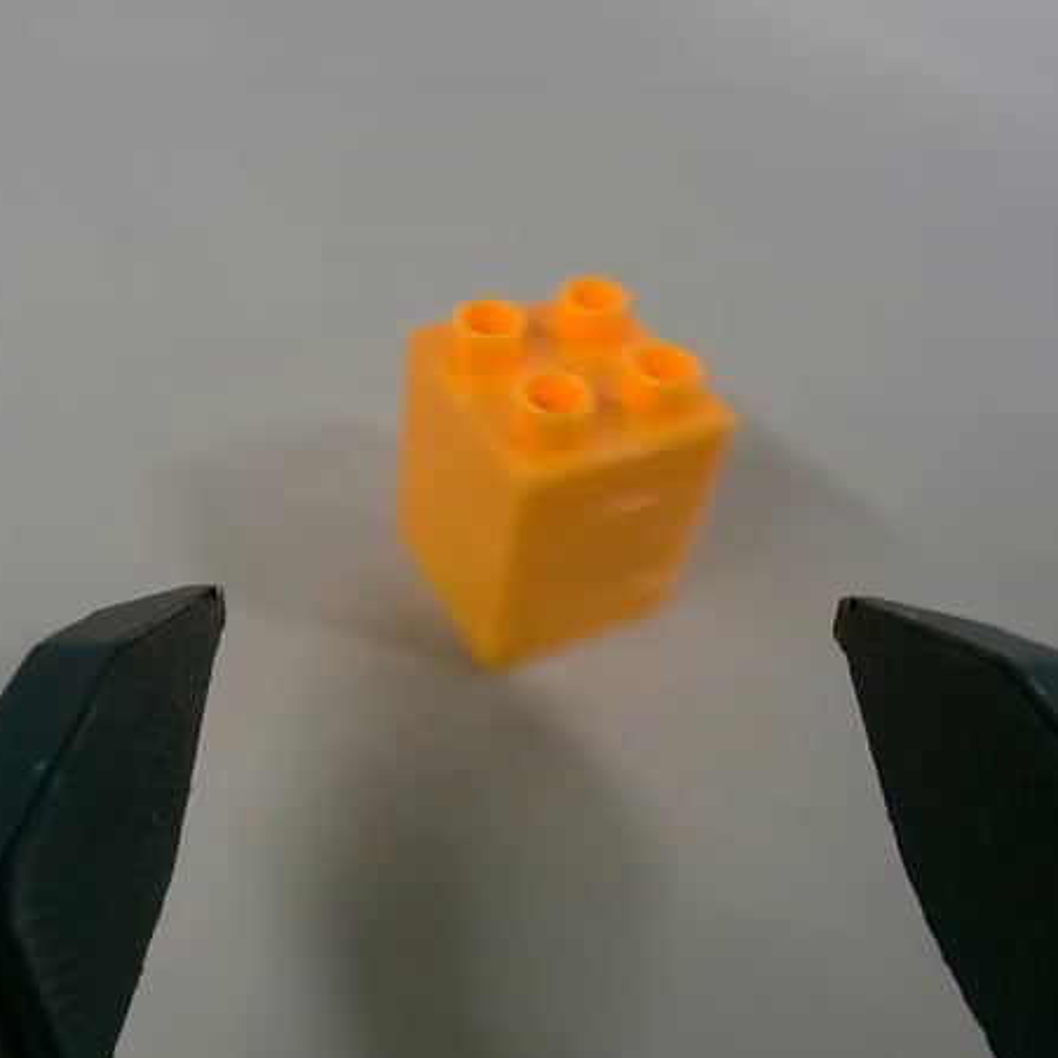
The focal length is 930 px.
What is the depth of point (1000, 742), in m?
0.073
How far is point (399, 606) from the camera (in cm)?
13.7
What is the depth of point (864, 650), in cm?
9.6
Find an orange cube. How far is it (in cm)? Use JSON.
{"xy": [568, 435], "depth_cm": 11.3}
